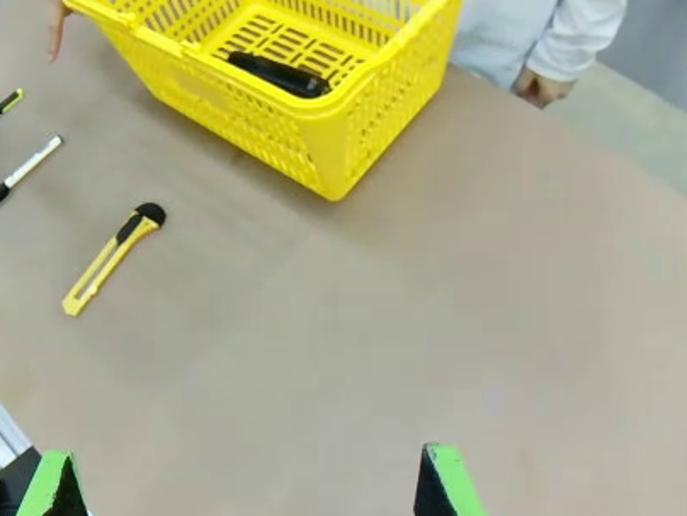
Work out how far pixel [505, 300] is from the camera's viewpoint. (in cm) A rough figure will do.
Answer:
54
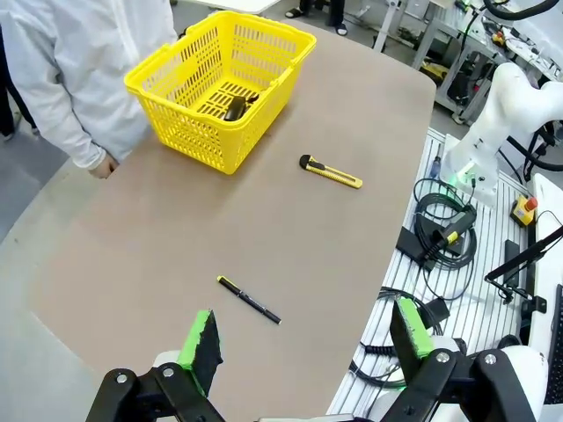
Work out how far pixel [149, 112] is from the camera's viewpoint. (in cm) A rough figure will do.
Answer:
55
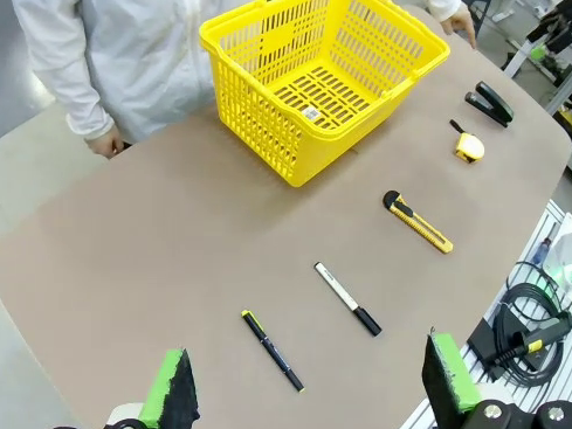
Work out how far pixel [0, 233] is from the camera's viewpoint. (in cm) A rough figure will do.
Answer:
141
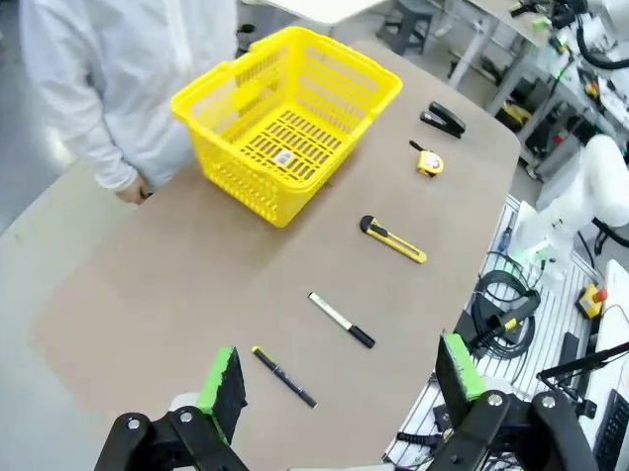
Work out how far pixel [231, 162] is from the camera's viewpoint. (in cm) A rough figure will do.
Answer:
52
